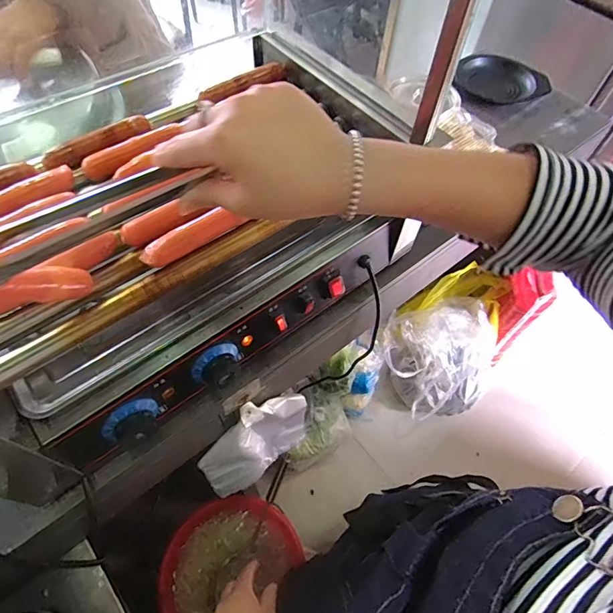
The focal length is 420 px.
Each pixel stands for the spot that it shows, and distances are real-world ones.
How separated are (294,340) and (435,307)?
2.640ft

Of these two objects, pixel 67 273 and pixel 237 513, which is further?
pixel 237 513

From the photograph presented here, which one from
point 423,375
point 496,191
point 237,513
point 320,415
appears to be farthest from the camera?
point 423,375

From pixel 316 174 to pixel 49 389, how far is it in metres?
0.346

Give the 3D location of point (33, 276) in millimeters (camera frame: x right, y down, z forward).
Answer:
(-218, -24, 336)

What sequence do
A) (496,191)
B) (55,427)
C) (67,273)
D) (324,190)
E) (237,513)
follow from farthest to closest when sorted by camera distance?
(237,513)
(55,427)
(67,273)
(496,191)
(324,190)

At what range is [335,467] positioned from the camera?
1.308 m

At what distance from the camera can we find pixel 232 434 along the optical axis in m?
0.616

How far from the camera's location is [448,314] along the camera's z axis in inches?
49.64

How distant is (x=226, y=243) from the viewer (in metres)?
0.422

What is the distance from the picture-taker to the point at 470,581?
23.6 centimetres

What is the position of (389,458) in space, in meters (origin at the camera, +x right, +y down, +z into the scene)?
(0.263, 0.480, 1.331)

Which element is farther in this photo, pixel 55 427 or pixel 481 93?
pixel 481 93

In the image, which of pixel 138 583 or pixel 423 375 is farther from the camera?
pixel 423 375

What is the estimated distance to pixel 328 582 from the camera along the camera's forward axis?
404 millimetres

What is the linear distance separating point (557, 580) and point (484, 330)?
3.701 feet

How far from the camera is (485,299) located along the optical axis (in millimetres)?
1251

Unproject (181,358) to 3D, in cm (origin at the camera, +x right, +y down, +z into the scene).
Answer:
(-13.7, 5.7, 46.4)

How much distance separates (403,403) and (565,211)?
3.874ft

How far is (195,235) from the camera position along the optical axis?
405 millimetres

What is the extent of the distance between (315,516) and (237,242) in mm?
1054

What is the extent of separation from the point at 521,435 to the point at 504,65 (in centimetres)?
111.2

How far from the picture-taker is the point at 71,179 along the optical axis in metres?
0.447
